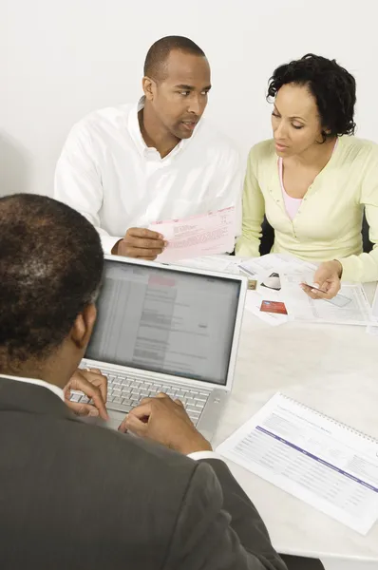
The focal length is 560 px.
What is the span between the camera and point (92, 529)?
0.58m

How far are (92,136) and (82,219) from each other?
1.32m

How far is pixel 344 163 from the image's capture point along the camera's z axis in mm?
1960

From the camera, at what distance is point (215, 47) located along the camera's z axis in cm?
274

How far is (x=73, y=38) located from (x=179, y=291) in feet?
6.86

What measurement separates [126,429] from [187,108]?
1.30 metres

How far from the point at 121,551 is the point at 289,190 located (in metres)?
1.63

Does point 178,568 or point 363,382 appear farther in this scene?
point 363,382

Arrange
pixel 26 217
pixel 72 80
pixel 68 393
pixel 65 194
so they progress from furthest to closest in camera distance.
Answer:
pixel 72 80
pixel 65 194
pixel 68 393
pixel 26 217

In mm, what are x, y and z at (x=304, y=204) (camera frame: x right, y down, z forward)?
(408, -284, 1973)

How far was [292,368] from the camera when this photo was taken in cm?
132

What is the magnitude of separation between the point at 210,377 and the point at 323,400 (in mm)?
253

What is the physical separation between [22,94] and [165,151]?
1.27 m

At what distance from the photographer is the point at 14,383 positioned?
0.65 meters

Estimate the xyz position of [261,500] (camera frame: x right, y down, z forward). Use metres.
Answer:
(0.12, 0.37, 0.95)

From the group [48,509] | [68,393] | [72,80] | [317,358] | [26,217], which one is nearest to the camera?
[48,509]

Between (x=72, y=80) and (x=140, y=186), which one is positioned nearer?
(x=140, y=186)

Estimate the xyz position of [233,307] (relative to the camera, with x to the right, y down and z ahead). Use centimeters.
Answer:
(9, 5, 119)

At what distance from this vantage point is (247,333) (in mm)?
1450

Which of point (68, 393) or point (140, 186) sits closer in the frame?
point (68, 393)

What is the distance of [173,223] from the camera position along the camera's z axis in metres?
1.56

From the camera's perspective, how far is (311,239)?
204 centimetres

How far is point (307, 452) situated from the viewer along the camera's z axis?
1039 mm
